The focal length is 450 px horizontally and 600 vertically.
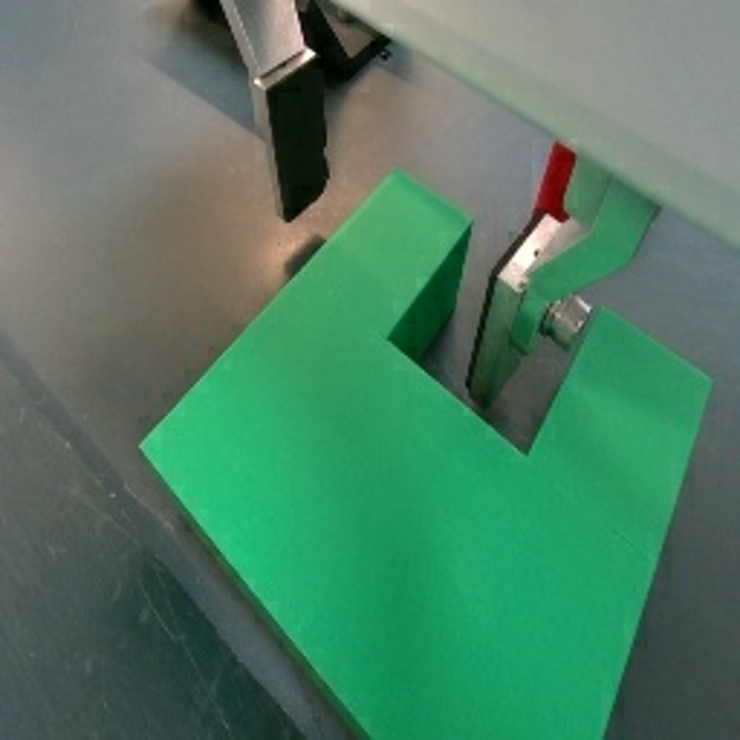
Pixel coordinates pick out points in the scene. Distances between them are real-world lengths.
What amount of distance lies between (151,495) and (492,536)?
9.4cm

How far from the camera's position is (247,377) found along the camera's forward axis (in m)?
0.11

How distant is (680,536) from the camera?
0.12 metres

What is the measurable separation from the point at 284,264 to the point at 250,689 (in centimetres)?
10.9

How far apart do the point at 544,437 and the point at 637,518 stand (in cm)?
2.2

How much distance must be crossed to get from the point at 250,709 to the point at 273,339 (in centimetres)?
6.4

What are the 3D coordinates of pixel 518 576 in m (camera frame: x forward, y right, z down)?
(0.090, 0.031, 0.031)

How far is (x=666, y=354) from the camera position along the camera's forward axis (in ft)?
0.38

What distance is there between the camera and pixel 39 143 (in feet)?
0.66

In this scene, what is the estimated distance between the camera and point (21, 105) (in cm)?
21.4

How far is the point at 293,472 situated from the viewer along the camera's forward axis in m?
0.10

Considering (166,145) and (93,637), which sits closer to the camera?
(93,637)

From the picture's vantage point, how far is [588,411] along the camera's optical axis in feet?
0.35

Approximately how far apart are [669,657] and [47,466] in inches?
6.37

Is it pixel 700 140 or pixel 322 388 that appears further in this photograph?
pixel 322 388

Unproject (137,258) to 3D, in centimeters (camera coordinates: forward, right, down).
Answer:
(17.0, -8.5, -3.1)

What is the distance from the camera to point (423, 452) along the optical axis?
0.10 m

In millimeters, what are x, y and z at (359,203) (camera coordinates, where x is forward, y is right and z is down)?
(185, -1, -51)

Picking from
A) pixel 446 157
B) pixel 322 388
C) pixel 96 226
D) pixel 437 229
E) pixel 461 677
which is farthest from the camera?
pixel 446 157

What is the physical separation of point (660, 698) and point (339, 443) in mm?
90

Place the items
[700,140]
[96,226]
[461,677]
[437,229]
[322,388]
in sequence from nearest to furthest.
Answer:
[700,140], [461,677], [322,388], [437,229], [96,226]

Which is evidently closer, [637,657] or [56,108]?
[637,657]

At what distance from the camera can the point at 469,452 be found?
0.10 m
